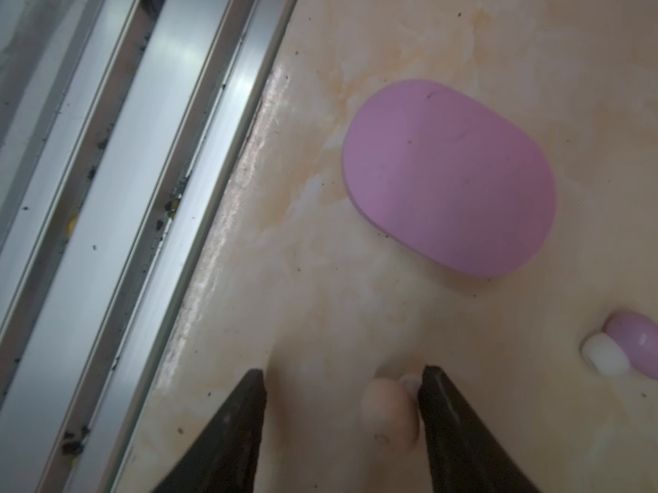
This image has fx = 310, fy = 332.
Prompt: The arm sets a ruler down so it separates the loose lilac earbud at <640, 346> from the pale pink earbud at <390, 411>. Which side of the ruler is the pale pink earbud at <390, 411> on in the image, left or right?
(A) left
(B) right
Response: A

Prompt: If the gripper moved left, as seen from its wrist camera, would that carry it toward the loose lilac earbud at <640, 346>?
(A) no
(B) yes
Response: A

